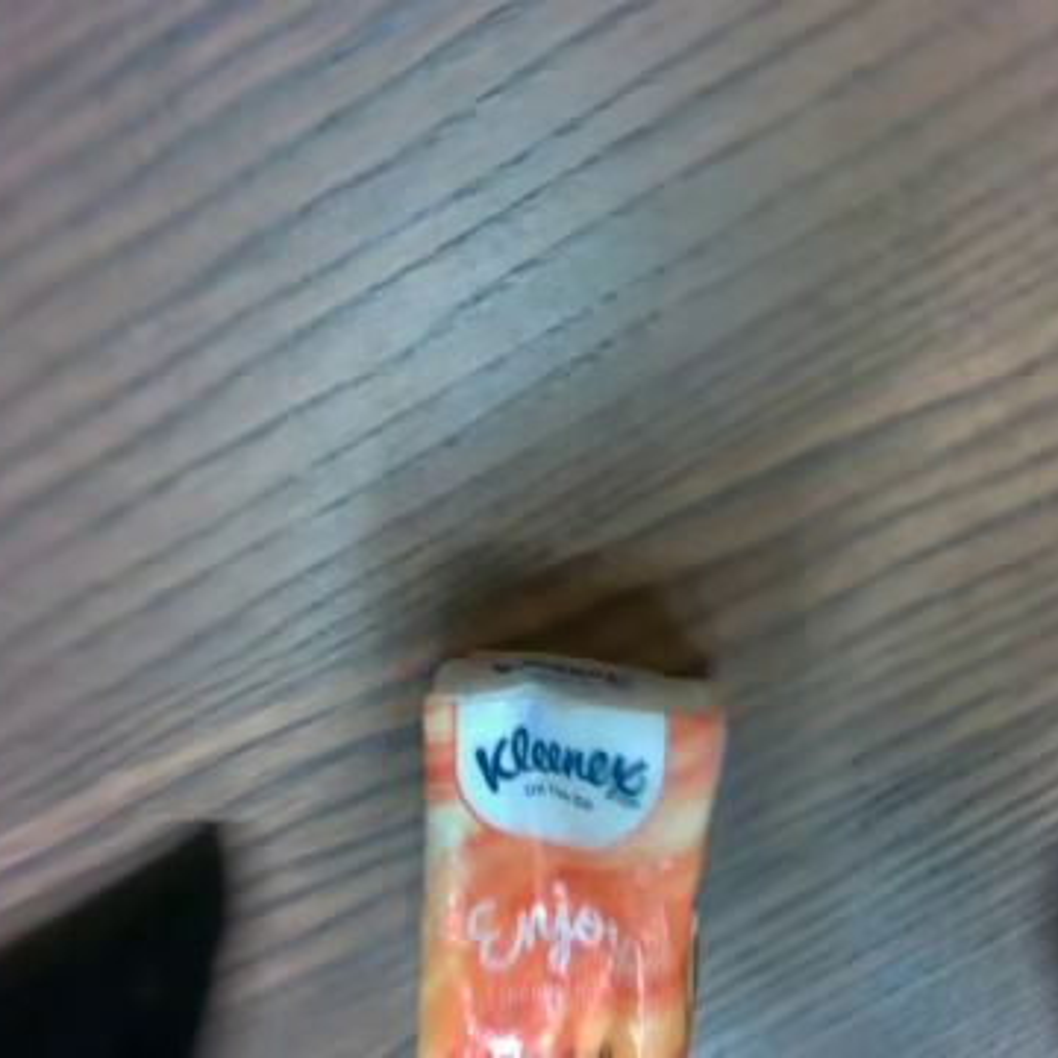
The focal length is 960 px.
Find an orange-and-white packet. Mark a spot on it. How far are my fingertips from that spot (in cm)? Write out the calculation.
Where the fingertips would meet: pixel (653, 875), depth ~ 9.5 cm
Orange-and-white packet: pixel (568, 745), depth ~ 15.7 cm
Forward = object depth - fingertip depth = 15.7 - 9.5 = 6.2 cm
Right of the fingertips ~ -1.4 cm
Down from the fingertips ~ 0.1 cm
Total distance = sqrt(forward**2 + right**2 + down**2) = sqrt(6.2**2 + (-1.4)**2 + 0.1**2) = 6.4 cm
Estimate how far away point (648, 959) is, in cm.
15.8
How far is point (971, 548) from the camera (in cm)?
18.8
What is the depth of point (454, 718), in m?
0.157
